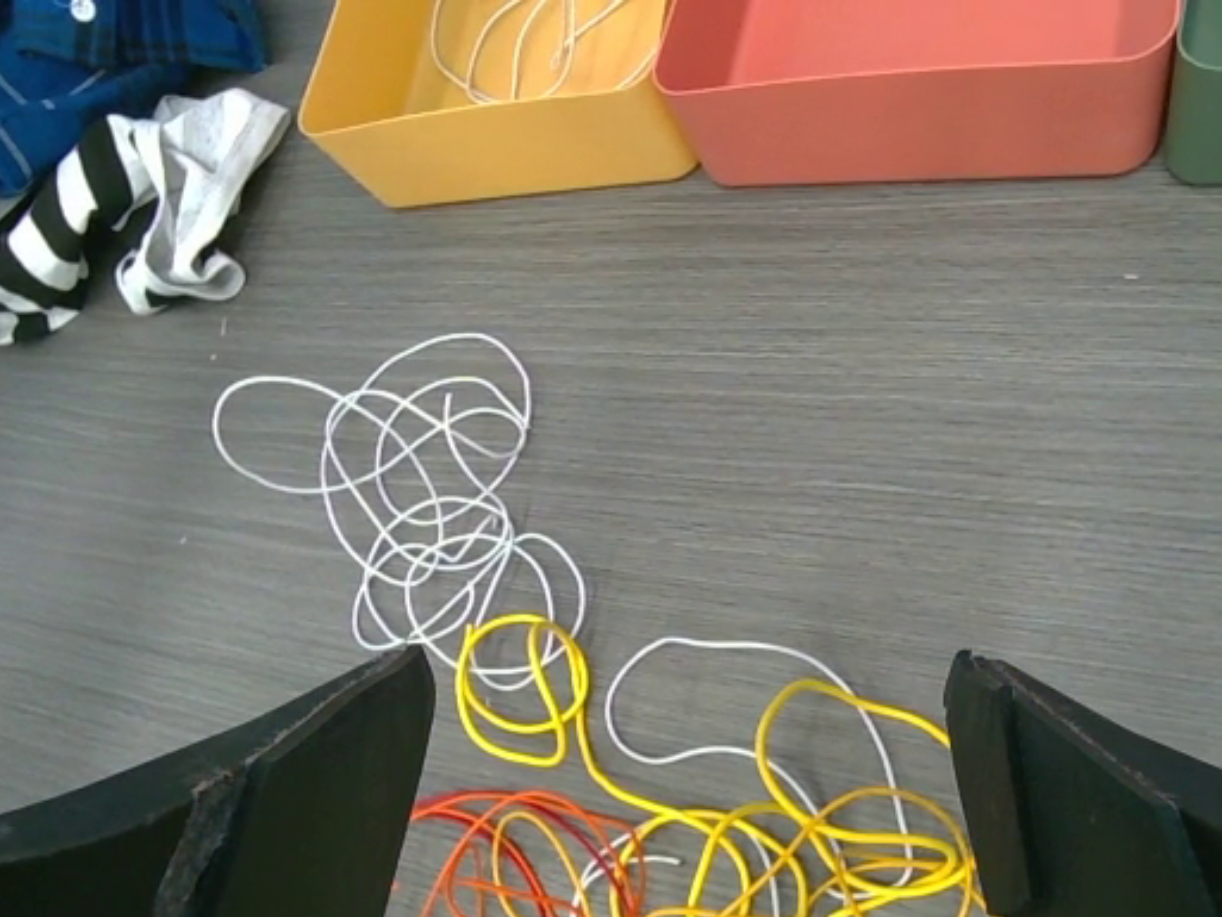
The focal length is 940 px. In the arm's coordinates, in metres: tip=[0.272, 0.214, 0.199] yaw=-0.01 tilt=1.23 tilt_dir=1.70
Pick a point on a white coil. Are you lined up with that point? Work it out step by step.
White coil: pixel (429, 489)
Spot straight below the gripper: (897, 791)
Gap right in the picture ≈ -0.198 m
Gap up in the picture ≈ 0.135 m
Picture right, in the arm's axes = (cos(yaw), sin(yaw)) = (cos(-0.01), sin(-0.01)) = (1.000, -0.010)
Picture up, in the arm's axes = (-sin(yaw), cos(yaw)) = (0.010, 1.000)
Move = gap right × picture right + gap up × picture up = -0.198 × (1.000, -0.010) + 0.135 × (0.010, 1.000) = (-0.197, 0.137) m
Goal = tip + move = (0.272, 0.214) + (-0.197, 0.137) = (0.075, 0.351) m
Length of the move = √((-0.197)² + 0.137²) = 0.240 m
Lined up (within 0.02 m)? 0.240 ≥ 0.02, so no
